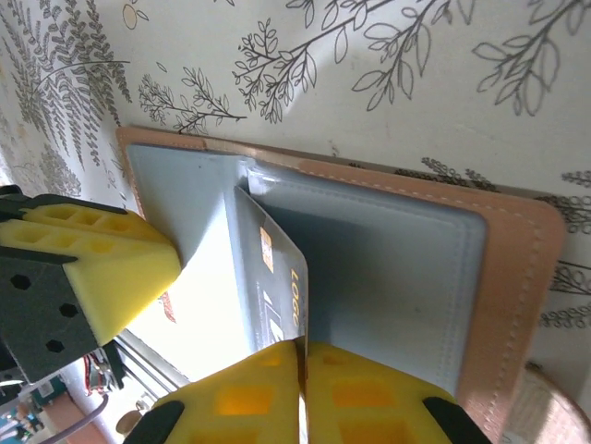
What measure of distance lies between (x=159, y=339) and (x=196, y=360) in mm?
44

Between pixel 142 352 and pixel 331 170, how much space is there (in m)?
0.261

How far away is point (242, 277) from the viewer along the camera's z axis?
13.8cm

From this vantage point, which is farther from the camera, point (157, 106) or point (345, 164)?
point (157, 106)

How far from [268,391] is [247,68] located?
0.082 metres

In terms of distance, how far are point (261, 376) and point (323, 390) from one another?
13mm

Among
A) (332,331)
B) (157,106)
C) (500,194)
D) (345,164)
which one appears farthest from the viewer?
(157,106)

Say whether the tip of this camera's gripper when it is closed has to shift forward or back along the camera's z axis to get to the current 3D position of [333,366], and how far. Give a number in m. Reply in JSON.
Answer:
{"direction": "back", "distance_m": 0.018}

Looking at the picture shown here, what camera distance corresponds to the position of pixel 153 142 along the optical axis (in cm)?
14.5

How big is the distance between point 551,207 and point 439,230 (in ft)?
0.071

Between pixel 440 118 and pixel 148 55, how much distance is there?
0.347 feet

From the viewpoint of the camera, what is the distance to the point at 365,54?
0.078 meters

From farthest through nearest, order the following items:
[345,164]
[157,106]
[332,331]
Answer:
[157,106], [332,331], [345,164]

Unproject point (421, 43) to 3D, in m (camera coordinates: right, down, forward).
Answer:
(0.024, -0.035, 0.070)

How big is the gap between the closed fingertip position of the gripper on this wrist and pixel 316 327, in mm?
27

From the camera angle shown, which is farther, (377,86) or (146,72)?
(146,72)

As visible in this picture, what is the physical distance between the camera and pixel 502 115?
0.066 metres

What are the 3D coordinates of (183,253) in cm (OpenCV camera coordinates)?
(-5.1, 1.4, 15.9)

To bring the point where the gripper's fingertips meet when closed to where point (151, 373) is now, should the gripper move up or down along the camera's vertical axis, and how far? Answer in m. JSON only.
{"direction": "down", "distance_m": 0.086}

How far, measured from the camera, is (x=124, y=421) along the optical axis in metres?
0.339

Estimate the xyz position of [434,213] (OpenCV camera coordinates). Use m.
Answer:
(0.030, -0.002, 0.080)

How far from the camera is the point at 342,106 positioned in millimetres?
86

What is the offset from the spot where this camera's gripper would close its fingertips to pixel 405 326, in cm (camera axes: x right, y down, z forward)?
(2.8, -0.8, 0.4)

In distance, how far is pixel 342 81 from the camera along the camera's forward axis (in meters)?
0.084

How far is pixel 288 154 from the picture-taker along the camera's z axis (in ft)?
0.337

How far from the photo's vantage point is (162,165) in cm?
14.1

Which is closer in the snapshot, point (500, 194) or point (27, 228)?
point (500, 194)
